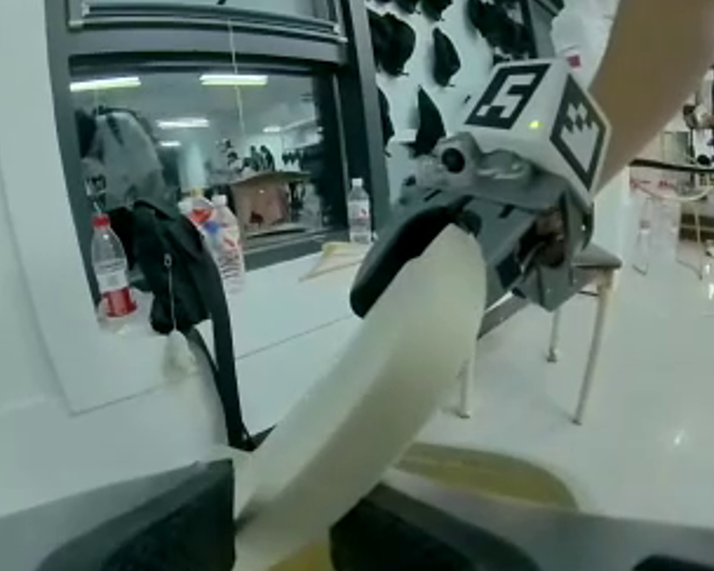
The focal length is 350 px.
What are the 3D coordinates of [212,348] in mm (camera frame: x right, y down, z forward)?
(-280, 127, 649)

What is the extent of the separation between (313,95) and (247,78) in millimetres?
272

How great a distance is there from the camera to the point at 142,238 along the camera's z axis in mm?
548

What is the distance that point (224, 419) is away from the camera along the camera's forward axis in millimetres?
672

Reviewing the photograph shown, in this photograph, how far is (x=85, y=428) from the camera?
0.488 meters

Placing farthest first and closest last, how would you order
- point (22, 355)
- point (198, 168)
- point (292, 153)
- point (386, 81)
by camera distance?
point (386, 81) > point (292, 153) > point (198, 168) > point (22, 355)

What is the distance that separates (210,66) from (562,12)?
179.8cm

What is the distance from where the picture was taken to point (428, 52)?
153.5 cm

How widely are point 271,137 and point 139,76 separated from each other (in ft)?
1.518

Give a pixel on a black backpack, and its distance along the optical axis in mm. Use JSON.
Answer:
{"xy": [158, 269], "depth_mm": 558}

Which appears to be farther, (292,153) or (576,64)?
(576,64)

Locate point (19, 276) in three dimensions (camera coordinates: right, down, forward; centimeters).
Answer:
(-50.7, -1.5, 39.1)

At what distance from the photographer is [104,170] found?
2.585ft

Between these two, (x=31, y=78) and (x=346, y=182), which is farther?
(x=346, y=182)

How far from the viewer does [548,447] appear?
835 mm

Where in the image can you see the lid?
(393, 365)

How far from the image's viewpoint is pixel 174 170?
0.923 m

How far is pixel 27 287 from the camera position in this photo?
400mm

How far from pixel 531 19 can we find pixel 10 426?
333.8cm
